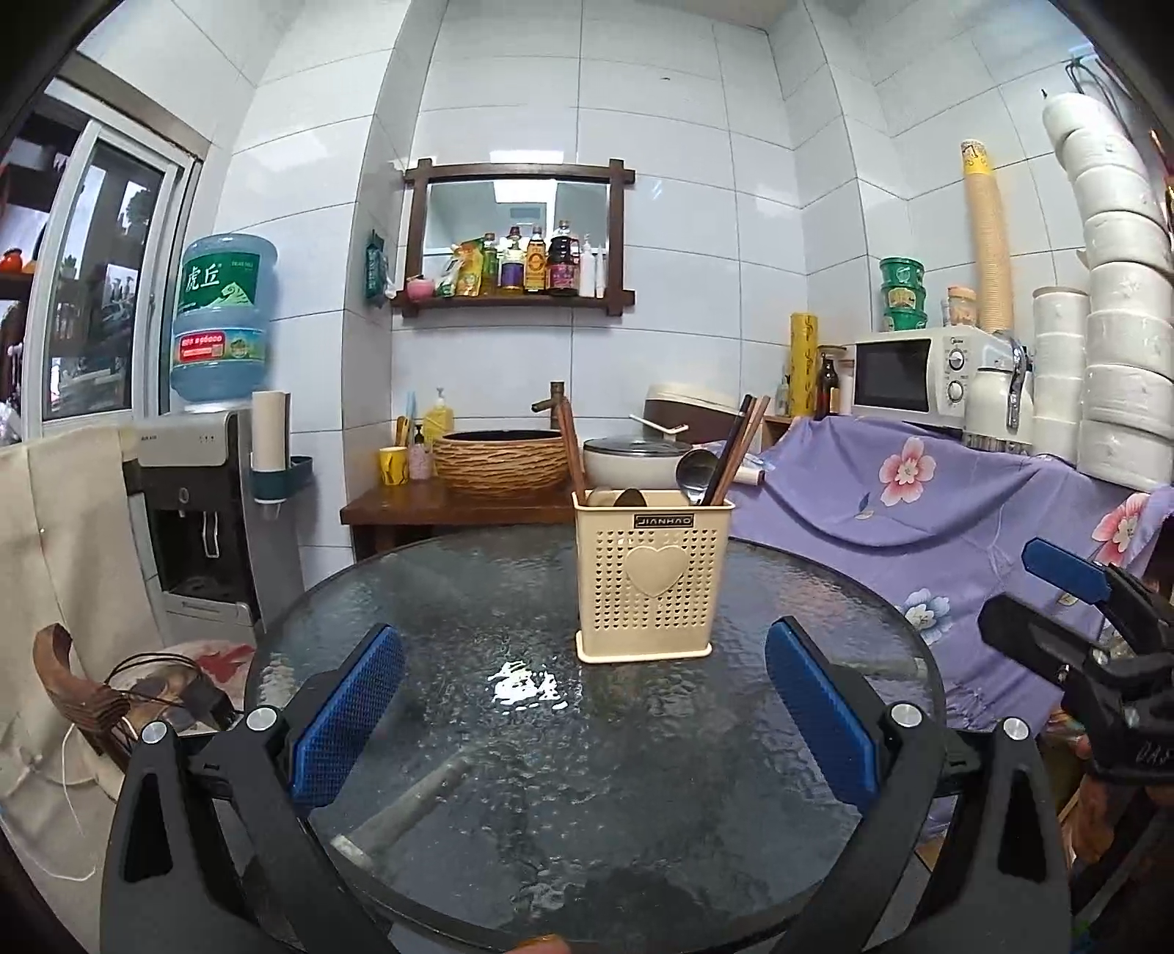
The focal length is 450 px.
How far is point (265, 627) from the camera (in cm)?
81.0
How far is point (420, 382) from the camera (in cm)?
136.7
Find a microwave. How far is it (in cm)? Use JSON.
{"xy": [910, 376], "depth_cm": 90.4}
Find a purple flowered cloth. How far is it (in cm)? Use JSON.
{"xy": [923, 518], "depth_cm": 72.7}
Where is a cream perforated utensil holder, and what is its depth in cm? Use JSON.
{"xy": [650, 564], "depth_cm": 39.2}
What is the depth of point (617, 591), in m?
0.402
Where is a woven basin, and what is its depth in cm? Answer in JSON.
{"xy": [475, 461], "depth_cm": 102.6}
